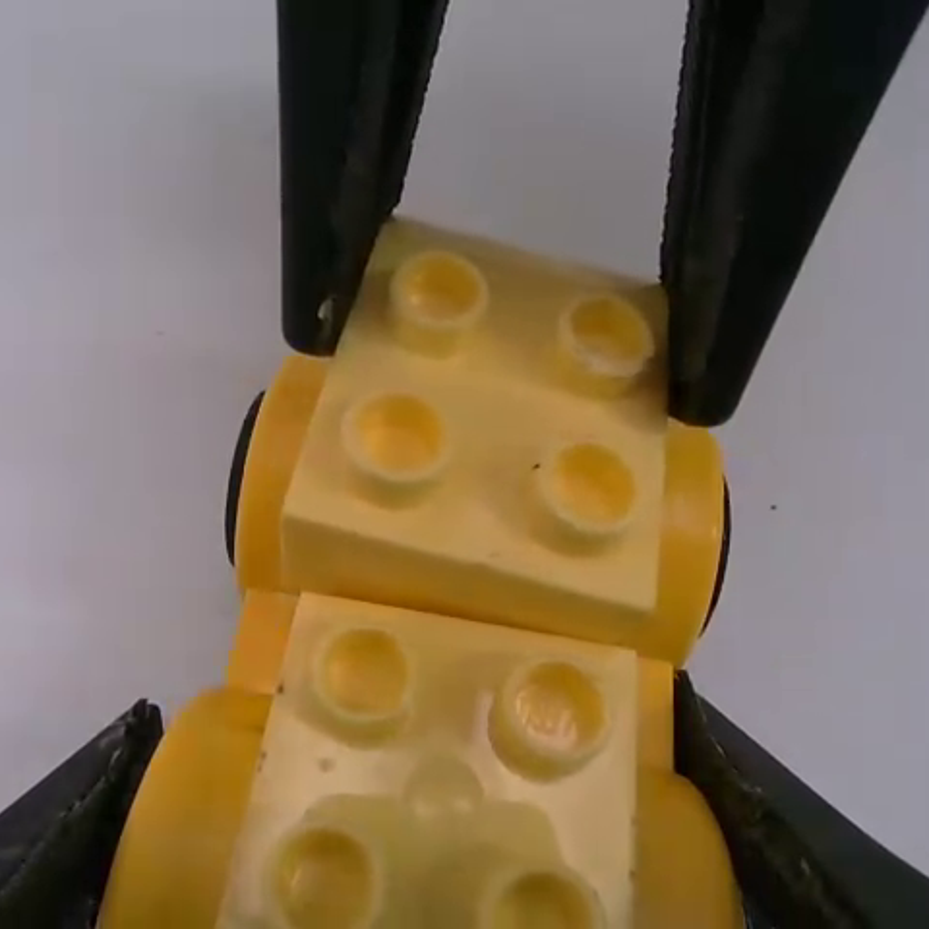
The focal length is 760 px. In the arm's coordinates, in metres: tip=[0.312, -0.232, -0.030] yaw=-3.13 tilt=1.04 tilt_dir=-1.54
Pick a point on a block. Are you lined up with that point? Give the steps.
Block: pixel (448, 763)
Going straight down, the gripper lands at: (388, 746)
Gap right in the image ~ 0.006 m
Gap up in the image ~ -0.009 m
Image right, in the arm's axes = (cos(yaw), sin(yaw)) = (cos(-3.13), sin(-3.13)) = (-1.000, -0.012)
Image up, in the arm's axes = (-sin(yaw), cos(yaw)) = (0.012, -1.000)
Move = gap right * image right + gap up * image up = 0.006 * (-1.000, -0.012) + (-0.009) * (0.012, -1.000) = (-0.006, 0.009) m
Goal = tip + move = (0.312, -0.232) + (-0.006, 0.009) = (0.306, -0.223) m
Length of the move = sqrt((-0.006)**2 + 0.009**2) = 0.011 m
Lined up (within 0.02 m)? 0.011 < 0.02, so yes
